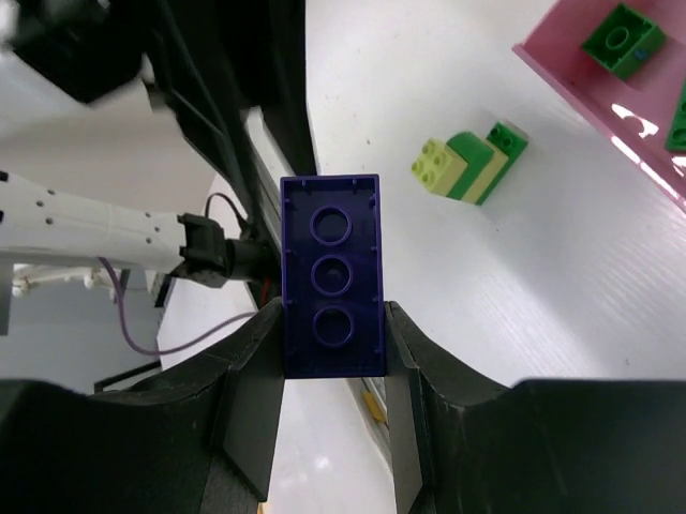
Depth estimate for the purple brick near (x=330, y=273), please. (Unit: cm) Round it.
13cm
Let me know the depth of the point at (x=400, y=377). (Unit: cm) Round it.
9cm
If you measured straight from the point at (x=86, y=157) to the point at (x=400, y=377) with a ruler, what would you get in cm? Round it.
81cm
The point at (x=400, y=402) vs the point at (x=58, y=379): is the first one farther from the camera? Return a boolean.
false
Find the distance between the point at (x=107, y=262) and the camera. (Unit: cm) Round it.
48cm
